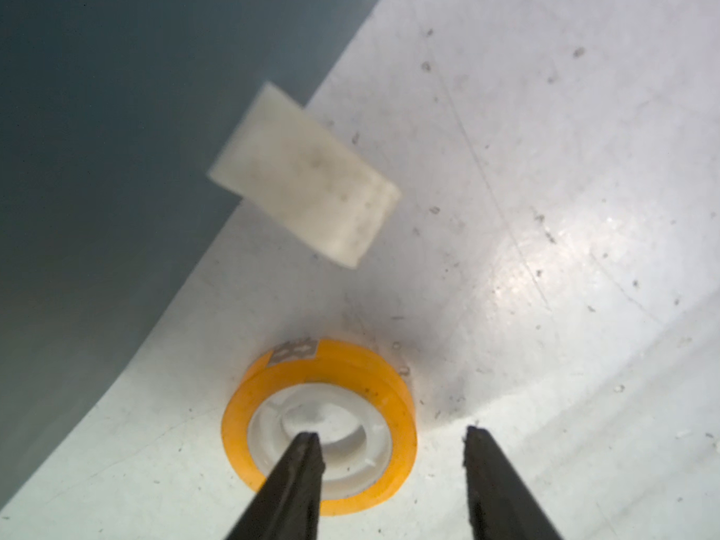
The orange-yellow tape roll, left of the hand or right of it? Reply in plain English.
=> It's left for the orange-yellow tape roll.
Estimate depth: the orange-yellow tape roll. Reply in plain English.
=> Somewhere near 8.4 cm.
